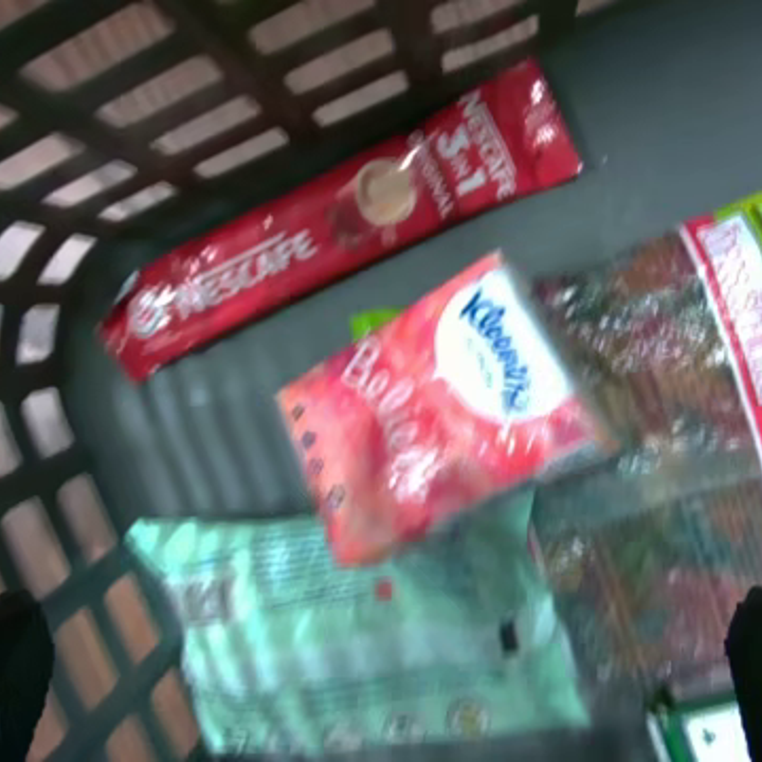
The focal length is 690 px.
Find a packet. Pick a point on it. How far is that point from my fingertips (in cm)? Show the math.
Where the fingertips would meet: at (385, 626), depth ≈ 9.5 cm
Packet: at (487, 155), depth ≈ 19.6 cm
Ahead = object depth - fingertip depth = 19.6 - 9.5 = 10.1 cm
Right of the fingertips ≈ 2.8 cm
Down from the fingertips ≈ -9.9 cm
Total distance = √(ahead² + right² + down²) = √(10.1² + 2.8² + (-9.9)²) = 14.4 cm
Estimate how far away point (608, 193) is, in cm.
20.2
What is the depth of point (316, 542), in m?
0.20
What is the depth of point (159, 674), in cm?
22.1
